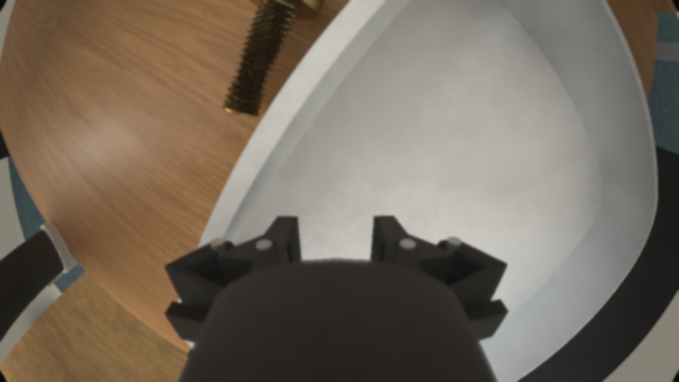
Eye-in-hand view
The distance from the camera to the bolt near [262, 50] is 0.090 m.
The bin near [465, 152] appears at a camera distance of 0.124 m.
Measured point to point, the bin near [465, 152] and the bolt near [262, 50] are 0.120 m apart.
The spot at [193, 156] appears at a camera distance of 0.133 m.
The distance between the lens and the spot at [489, 163] is 0.126 m.
